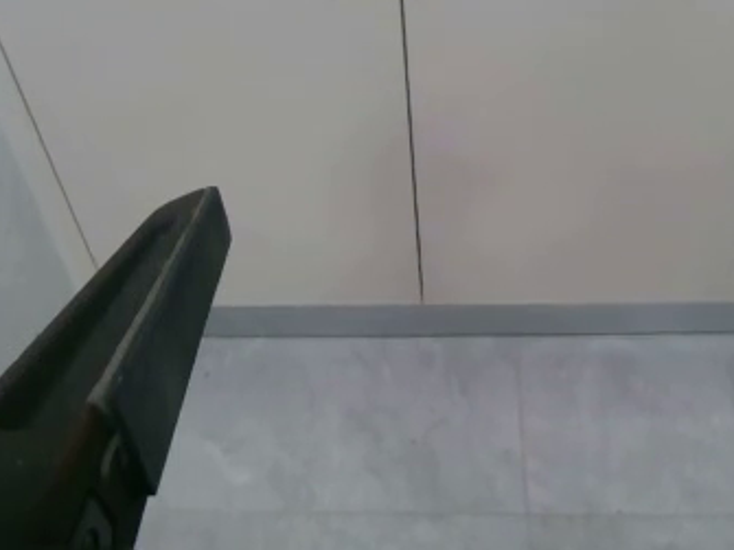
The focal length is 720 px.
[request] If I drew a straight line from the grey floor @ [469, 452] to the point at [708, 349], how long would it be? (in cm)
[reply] 38.0 cm
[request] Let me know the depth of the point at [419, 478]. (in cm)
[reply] 90.4 cm
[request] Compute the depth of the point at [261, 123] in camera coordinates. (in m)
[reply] 0.791 m
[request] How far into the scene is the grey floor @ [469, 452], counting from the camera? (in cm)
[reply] 92.3 cm
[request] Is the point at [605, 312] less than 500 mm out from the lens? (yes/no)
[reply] no
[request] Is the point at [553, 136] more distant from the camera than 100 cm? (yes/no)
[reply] no
